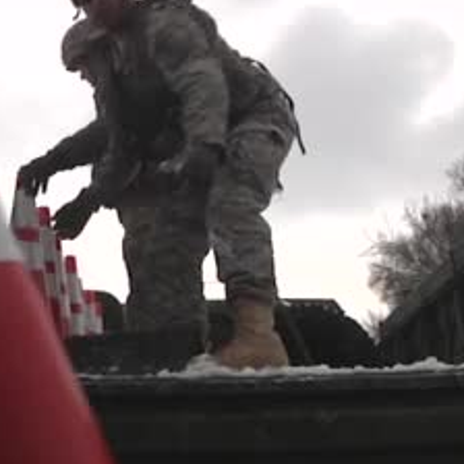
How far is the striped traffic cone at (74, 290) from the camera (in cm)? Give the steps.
Edge pixels: (72, 254), (79, 335)
Real size ≈ 37.9 cm
Size in pixels = √((79 − 72)² + (335 − 254)²) = 81 px
Focal length ≈ 1260 px
Distance = focal length × real size / size in pixels = 1260 × 37.9 / 81 = 589.6 cm
